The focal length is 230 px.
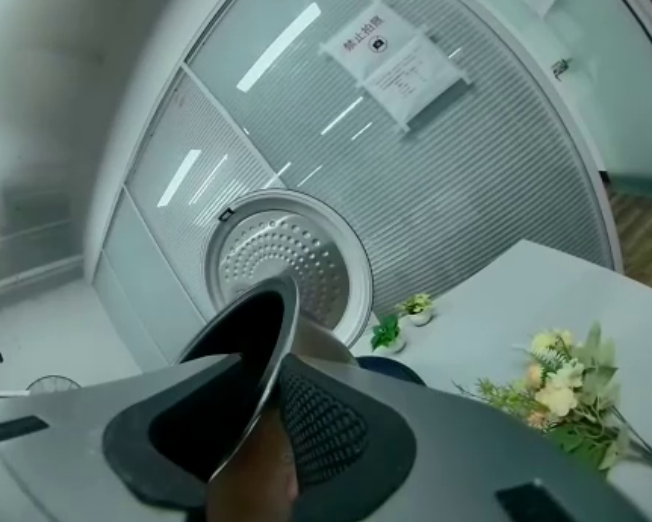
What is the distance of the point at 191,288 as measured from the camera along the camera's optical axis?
4.629ft

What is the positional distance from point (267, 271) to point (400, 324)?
527 millimetres

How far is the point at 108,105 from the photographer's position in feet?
3.496

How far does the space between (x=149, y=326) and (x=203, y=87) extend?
2248 mm

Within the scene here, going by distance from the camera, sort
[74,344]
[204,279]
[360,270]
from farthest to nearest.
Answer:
[74,344] → [204,279] → [360,270]

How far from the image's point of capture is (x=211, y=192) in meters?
1.107

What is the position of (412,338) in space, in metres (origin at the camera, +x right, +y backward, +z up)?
(0.235, -0.615, -0.204)

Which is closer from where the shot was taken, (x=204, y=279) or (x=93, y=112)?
(x=204, y=279)

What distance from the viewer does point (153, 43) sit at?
0.826 meters

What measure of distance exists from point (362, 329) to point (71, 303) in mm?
3863

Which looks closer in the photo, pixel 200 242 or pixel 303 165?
pixel 303 165

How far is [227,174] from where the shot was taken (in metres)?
1.044

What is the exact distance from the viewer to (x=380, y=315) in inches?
42.33

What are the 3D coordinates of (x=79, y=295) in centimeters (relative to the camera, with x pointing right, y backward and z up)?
(-339.7, -202.5, -59.1)

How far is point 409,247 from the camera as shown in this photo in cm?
94.4

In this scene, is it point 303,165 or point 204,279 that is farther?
point 303,165

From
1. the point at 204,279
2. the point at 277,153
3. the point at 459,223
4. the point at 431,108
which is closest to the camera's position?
the point at 204,279

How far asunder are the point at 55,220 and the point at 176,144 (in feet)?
8.149

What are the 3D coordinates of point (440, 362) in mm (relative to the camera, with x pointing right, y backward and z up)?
(252, -475, -214)

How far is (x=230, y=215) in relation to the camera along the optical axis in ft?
1.015

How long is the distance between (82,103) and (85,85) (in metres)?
0.190

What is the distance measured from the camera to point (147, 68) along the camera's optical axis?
0.907 meters

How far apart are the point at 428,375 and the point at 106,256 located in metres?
2.923
